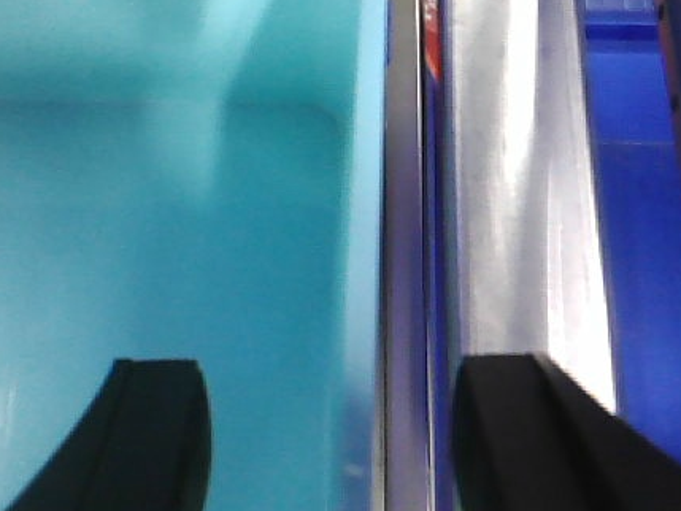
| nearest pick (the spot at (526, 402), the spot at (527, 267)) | spot at (526, 402) |
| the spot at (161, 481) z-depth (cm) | 9 |
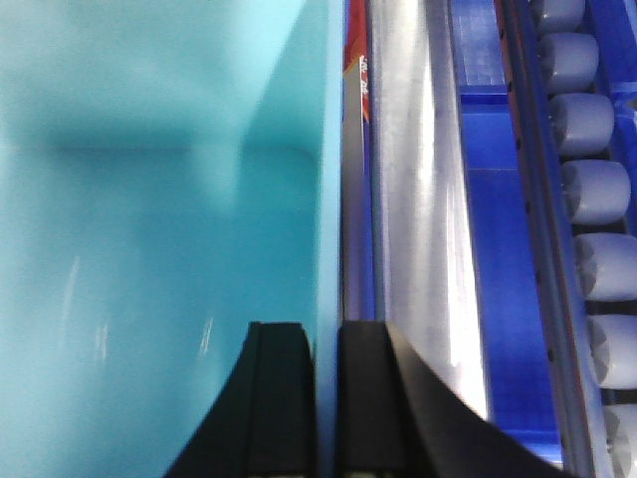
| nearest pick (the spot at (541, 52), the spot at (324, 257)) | spot at (324, 257) |
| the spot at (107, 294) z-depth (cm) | 21 |
